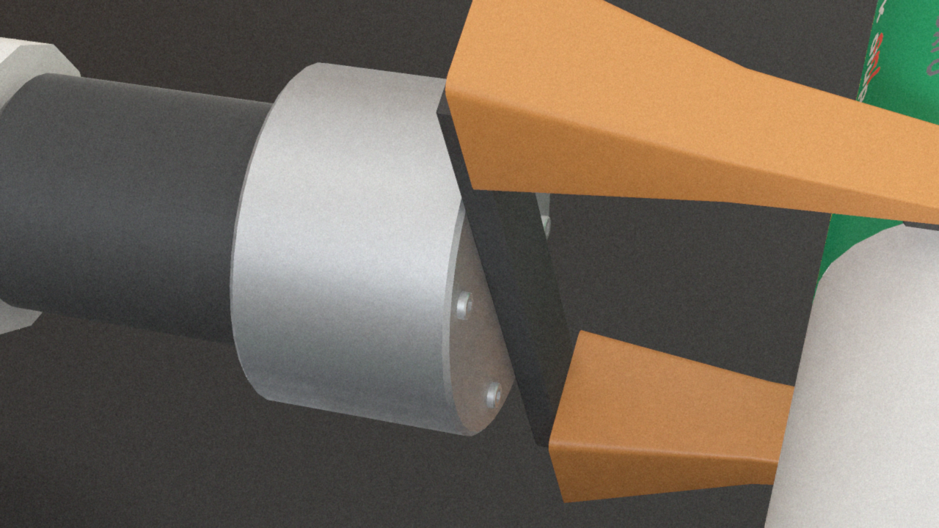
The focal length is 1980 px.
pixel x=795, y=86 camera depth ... 12.1 inches.
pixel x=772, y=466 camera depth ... 15.3 inches.
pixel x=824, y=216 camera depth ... 21.7 inches.
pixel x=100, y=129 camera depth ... 14.4 inches.
